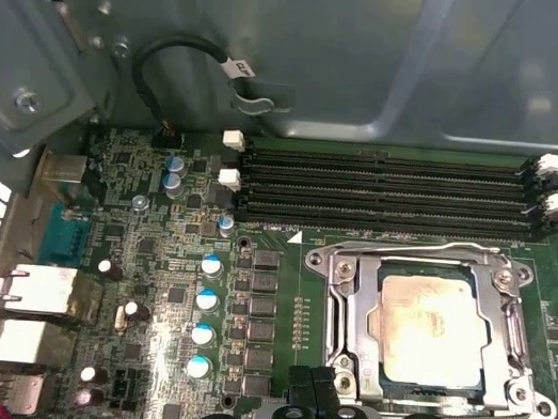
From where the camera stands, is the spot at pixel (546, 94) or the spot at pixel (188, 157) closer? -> The spot at pixel (546, 94).
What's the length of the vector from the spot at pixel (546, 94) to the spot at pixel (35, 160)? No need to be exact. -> 21 centimeters.
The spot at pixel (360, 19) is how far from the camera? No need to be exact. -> 15 centimeters.
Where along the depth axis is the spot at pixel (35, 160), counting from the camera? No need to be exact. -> 17 centimeters.
